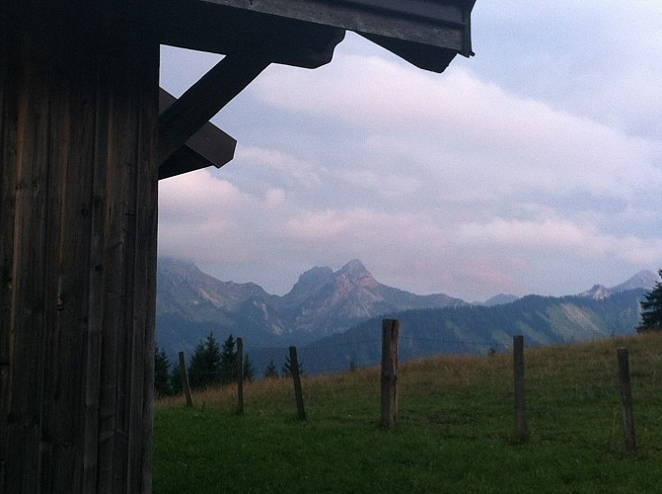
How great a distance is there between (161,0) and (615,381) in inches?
684

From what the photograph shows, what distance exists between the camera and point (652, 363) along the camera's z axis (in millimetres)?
21094

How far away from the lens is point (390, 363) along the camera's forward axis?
550 inches

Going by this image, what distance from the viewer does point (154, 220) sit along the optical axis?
479 centimetres

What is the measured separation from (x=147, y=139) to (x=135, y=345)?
1302 mm

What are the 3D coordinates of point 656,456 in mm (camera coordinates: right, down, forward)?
(4742, 3054, 10922)

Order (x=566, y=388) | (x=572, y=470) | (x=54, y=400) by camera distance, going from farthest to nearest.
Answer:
(x=566, y=388) → (x=572, y=470) → (x=54, y=400)

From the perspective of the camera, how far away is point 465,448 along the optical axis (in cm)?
1146

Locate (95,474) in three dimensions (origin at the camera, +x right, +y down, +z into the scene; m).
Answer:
(-1.40, 1.35, 4.44)

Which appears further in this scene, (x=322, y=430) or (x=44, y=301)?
(x=322, y=430)

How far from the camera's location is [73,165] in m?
4.55

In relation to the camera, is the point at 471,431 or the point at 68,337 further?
the point at 471,431

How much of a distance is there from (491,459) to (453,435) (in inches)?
85.0

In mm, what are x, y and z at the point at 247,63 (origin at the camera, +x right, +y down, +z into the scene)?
(-540, -1178, 4828)

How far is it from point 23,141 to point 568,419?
12.7 meters

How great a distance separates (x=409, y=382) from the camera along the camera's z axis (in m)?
21.9

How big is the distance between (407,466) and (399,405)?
23.1ft

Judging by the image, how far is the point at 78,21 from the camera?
4691 mm

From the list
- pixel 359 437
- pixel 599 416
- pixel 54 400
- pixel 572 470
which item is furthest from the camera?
pixel 599 416

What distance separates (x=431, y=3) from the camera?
440cm

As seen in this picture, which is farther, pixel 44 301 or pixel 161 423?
pixel 161 423

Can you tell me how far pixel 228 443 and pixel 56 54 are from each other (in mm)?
8223

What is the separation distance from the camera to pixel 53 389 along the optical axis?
14.4ft
